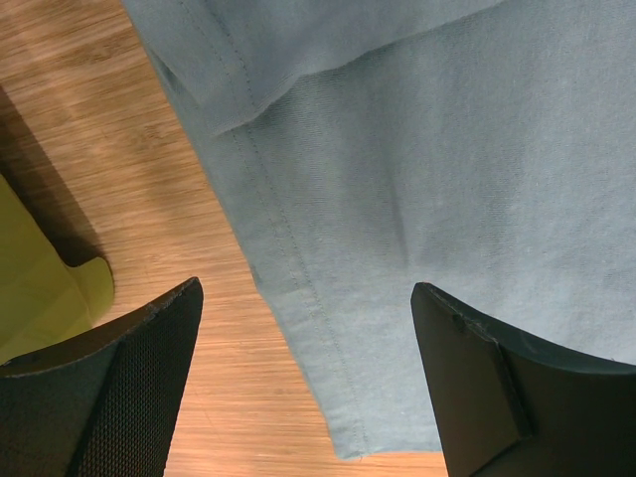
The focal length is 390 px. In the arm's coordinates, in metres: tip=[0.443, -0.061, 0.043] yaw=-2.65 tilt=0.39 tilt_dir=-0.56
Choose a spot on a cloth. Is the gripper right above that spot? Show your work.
Cloth: at (388, 144)
Going straight down, the gripper lands at: (323, 250)
Gap right in the picture ≈ 0.023 m
Gap up in the picture ≈ 0.050 m
Picture right, in the arm's axes = (cos(yaw), sin(yaw)) = (cos(-2.65), sin(-2.65)) = (-0.882, -0.472)
Picture up, in the arm's axes = (-sin(yaw), cos(yaw)) = (0.472, -0.882)
Move = gap right * picture right + gap up * picture up = 0.023 * (-0.882, -0.472) + 0.050 * (0.472, -0.882) = (0.003, -0.055) m
Target = tip + move = (0.443, -0.061) + (0.003, -0.055) = (0.446, -0.116) m
Length of the move = sqrt(0.003^2 + (-0.055)^2) = 0.055 m
Lined up (within 0.02 m)? 0.055 >= 0.02, so no
